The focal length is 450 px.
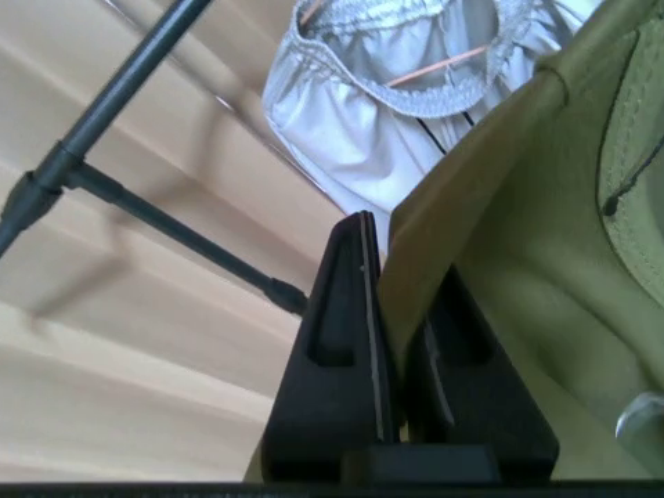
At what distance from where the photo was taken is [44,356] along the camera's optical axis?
62.7cm

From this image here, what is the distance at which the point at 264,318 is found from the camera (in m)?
0.781

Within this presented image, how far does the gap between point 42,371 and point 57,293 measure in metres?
0.123

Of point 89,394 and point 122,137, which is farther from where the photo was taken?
point 89,394

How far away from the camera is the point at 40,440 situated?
698 millimetres

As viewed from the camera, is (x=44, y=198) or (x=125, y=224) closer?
(x=44, y=198)

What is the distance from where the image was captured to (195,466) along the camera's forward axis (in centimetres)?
89.3

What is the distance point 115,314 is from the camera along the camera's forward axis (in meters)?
0.665

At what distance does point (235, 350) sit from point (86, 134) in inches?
20.35

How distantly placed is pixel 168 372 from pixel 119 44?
0.494m

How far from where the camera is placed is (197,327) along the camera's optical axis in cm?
73.9

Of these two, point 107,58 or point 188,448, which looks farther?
point 188,448

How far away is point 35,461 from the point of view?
28.02 inches

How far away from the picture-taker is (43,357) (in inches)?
24.70

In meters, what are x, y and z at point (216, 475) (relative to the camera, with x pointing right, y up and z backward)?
(-0.239, -0.470, -0.943)

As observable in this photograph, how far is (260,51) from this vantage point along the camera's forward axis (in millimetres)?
555

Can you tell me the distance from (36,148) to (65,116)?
0.165ft

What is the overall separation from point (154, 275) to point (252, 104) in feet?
0.919

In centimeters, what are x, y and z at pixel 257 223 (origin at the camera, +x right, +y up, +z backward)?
(-11.2, 4.0, -69.6)

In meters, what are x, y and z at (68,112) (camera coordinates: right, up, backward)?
(-0.297, 0.154, -0.517)

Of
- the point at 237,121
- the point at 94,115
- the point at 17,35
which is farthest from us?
the point at 237,121

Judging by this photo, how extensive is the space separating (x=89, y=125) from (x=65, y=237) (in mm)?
271

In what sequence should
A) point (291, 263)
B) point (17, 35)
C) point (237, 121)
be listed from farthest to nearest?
point (291, 263) → point (237, 121) → point (17, 35)
